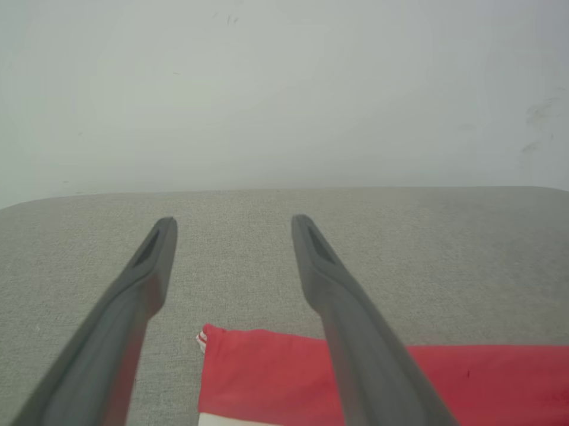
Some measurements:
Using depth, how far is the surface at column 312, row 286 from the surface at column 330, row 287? ~0.8 centimetres
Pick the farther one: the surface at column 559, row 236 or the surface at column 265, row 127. The surface at column 265, row 127
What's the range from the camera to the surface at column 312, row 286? ~8.3 centimetres
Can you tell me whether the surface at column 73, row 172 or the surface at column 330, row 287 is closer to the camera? The surface at column 330, row 287
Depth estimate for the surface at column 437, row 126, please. ~69.7 centimetres
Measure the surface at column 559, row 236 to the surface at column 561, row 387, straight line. ~28.3 centimetres
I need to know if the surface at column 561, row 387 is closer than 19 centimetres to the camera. No
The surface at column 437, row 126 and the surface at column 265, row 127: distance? ~39.4 centimetres
